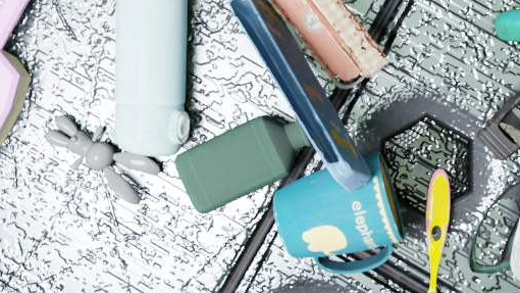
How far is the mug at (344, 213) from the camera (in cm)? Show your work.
Edge pixels: (278, 234), (395, 198)
Physical size ≈ 11.1 cm
Size in pixels = √((395 - 278)² + (234 - 198)²) = 122 px
Focal length ≈ 940 px
Depth = focal length · physical size / size in pixels = 940 · 11.1 / 122 = 85.5 cm
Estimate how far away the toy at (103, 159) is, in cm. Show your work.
Edge pixels: (45, 133), (140, 198)
Physical size ≈ 10.9 cm
Size in pixels = √((140 - 45)² + (198 - 133)²) = 115 px
Depth = focal length · physical size / size in pixels = 940 · 10.9 / 115 = 89.1 cm
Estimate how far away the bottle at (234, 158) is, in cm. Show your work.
Edge pixels: (185, 189), (304, 133)
Physical size ≈ 12.1 cm
Size in pixels = √((304 - 185)² + (189 - 133)²) = 132 px
Depth = focal length · physical size / size in pixels = 940 · 12.1 / 132 = 86.2 cm
